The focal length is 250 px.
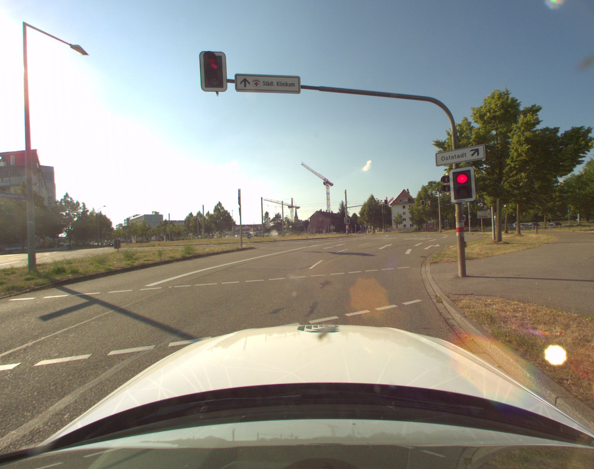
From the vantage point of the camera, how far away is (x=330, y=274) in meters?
8.60

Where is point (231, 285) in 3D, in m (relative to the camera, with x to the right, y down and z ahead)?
(-1.83, 1.43, 7.37)

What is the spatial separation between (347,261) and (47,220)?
6634cm

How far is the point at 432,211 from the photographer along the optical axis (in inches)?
2221

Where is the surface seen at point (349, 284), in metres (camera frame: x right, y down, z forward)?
(1.46, 1.35, 6.92)

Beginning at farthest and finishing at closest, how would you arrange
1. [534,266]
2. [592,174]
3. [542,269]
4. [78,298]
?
1. [592,174]
2. [534,266]
3. [542,269]
4. [78,298]

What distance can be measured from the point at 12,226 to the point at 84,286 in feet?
200

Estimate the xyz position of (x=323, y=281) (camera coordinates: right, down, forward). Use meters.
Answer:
(0.81, 1.38, 7.57)

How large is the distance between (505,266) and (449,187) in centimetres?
6111

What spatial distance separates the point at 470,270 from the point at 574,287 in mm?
2821

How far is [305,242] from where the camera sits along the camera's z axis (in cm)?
2984

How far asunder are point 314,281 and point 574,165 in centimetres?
1473

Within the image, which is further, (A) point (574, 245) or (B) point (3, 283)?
(A) point (574, 245)

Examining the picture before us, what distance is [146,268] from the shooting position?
12004 mm

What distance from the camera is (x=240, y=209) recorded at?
2219 cm

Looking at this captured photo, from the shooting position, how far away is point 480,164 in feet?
49.0

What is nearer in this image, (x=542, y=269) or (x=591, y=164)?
(x=542, y=269)

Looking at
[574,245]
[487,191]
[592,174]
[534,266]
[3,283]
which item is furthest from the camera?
[592,174]

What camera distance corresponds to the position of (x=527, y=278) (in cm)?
625

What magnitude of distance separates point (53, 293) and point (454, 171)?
64.3 feet

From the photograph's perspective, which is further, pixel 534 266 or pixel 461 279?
pixel 534 266

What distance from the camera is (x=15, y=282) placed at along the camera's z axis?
28.6 ft

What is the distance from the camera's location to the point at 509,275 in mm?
6792
